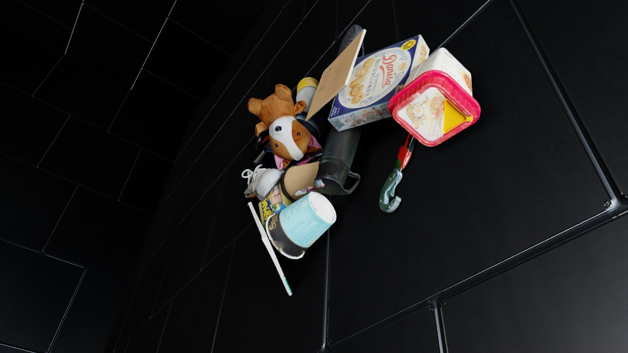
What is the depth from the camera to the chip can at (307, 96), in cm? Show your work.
Opposite edges: (315, 78), (303, 111)
Actual span across the view ≈ 9.5 cm
Span in pixels = √((315 - 303)² + (111 - 78)²) = 35 px
Focal length ≈ 450 px
Depth = focal length × actual span / span in pixels = 450 × 9.5 / 35 = 122.1 cm
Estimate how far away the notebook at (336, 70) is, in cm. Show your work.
Opposite edges: (365, 29), (307, 120)
Actual span across the view ≈ 23.9 cm
Span in pixels = √((365 - 307)² + (120 - 29)²) = 108 px
Depth = focal length × actual span / span in pixels = 450 × 23.9 / 108 = 99.6 cm
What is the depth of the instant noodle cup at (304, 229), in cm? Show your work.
Opposite edges: (275, 247), (325, 197)
Actual span across the view ≈ 15.0 cm
Span in pixels = √((325 - 275)² + (247 - 197)²) = 71 px
Depth = focal length × actual span / span in pixels = 450 × 15.0 / 71 = 95.1 cm
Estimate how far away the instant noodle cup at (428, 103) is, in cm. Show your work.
Opposite edges: (468, 70), (407, 132)
Actual span across the view ≈ 14.0 cm
Span in pixels = √((468 - 407)² + (132 - 70)²) = 87 px
Depth = focal length × actual span / span in pixels = 450 × 14.0 / 87 = 72.4 cm
